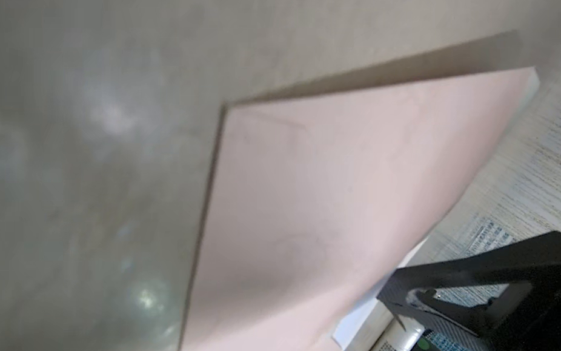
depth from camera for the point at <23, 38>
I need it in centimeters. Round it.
3
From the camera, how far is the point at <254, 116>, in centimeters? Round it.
5
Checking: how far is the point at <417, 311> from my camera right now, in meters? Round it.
0.18
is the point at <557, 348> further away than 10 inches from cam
no
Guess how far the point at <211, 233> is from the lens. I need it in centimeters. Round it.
6
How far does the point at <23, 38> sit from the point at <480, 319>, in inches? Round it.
8
